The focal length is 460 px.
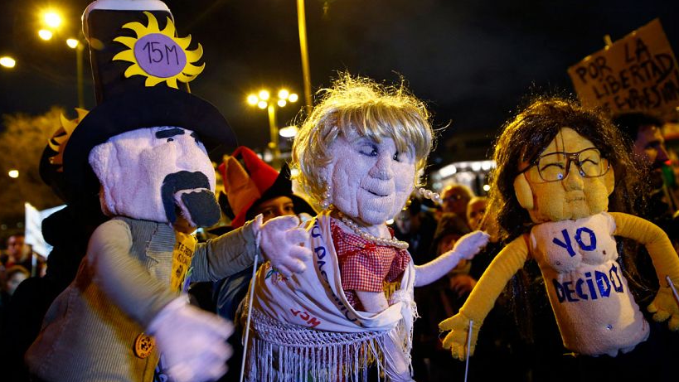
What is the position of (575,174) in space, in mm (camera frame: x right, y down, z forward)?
(1136, -80, 2187)

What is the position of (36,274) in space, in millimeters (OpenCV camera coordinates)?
(-4672, 1288, 7274)

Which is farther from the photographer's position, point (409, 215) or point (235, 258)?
point (409, 215)

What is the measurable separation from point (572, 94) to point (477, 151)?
40.1 meters

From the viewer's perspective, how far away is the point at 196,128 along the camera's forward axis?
2.01m

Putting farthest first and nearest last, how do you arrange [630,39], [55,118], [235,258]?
[55,118] → [630,39] → [235,258]

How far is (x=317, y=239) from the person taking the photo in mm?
2107

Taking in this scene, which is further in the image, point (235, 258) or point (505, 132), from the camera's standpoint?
point (505, 132)

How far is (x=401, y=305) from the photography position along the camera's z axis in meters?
2.13

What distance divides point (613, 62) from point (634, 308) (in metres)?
3.60

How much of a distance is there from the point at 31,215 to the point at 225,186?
442cm

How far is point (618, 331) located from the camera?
82.8 inches

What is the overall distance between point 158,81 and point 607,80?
471 cm

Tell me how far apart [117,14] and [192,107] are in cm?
56

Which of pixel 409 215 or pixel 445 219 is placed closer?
pixel 445 219

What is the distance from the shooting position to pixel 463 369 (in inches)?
152

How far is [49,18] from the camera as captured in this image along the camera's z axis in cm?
650

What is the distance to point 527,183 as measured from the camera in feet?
7.51

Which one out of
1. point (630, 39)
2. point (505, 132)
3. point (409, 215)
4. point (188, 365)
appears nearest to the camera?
point (188, 365)

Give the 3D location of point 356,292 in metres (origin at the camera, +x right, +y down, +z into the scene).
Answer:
(0.08, 0.44, 2.01)

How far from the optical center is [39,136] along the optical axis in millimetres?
14586

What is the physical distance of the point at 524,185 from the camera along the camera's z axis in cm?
229

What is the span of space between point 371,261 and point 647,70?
419 centimetres
